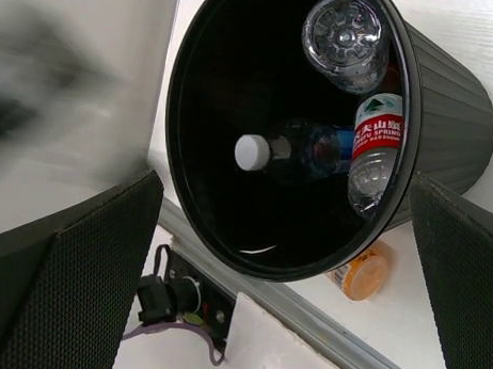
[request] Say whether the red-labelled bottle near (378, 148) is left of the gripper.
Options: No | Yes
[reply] No
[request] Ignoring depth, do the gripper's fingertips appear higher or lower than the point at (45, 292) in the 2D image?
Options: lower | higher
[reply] higher
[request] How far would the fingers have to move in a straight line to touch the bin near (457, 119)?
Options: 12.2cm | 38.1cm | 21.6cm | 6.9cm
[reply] 21.6cm
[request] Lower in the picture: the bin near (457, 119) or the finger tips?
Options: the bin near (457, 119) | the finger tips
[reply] the finger tips
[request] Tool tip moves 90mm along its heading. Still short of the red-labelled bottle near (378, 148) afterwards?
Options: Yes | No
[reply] Yes
